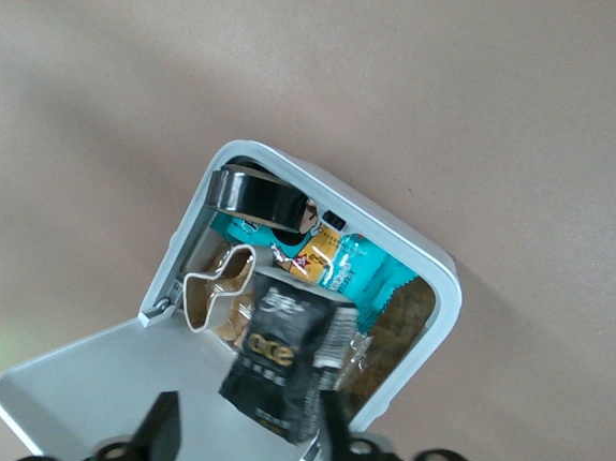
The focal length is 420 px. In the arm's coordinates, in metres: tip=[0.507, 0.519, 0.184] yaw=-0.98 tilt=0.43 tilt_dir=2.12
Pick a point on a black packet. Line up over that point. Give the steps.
Black packet: at (302, 327)
Where the gripper would land: (284, 377)
Gap right in the picture ~ 0.009 m
Gap up in the picture ~ 0.025 m
Picture right, in the arm's axes = (cos(yaw), sin(yaw)) = (cos(-0.98), sin(-0.98)) = (0.557, -0.830)
Picture up, in the arm's axes = (-sin(yaw), cos(yaw)) = (0.830, 0.557)
Move = gap right * picture right + gap up * picture up = 0.009 * (0.557, -0.830) + 0.025 * (0.830, 0.557) = (0.026, 0.006) m
Target = tip + move = (0.507, 0.519) + (0.026, 0.006) = (0.533, 0.525) m
Distance to move = sqrt(0.026**2 + 0.006**2) = 0.027 m
Lined up before moving (within 0.02 m)? 0.027 >= 0.02, so no
